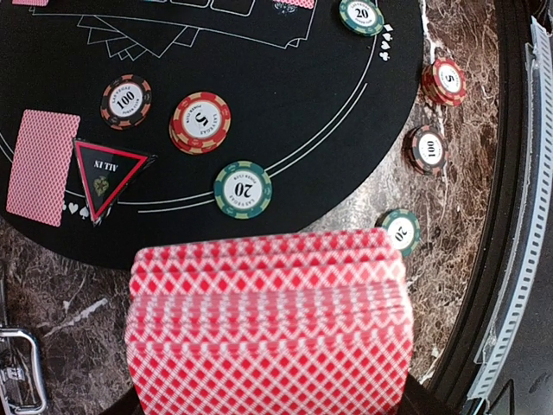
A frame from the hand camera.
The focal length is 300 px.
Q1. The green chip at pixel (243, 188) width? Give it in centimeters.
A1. About 4.0 cm

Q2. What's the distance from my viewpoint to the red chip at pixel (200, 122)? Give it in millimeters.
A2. About 194 mm

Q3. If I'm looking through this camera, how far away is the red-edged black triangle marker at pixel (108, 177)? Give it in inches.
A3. About 7.4 in

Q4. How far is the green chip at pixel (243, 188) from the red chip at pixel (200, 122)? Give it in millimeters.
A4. About 55 mm

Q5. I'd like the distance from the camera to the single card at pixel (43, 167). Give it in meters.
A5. About 0.188 m

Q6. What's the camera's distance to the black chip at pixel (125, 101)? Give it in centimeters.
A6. About 18.9 cm

